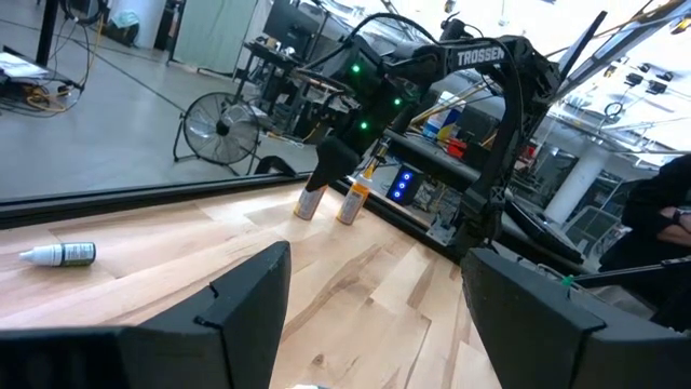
camera range to the spot at [499, 41]	58 centimeters
3D distance between the spot at [671, 66] and the spot at [378, 322]	459 centimeters
camera range to the spot at [353, 360]	35 centimeters
the spot at [231, 353] / the spot at [499, 41] distance	66 centimeters
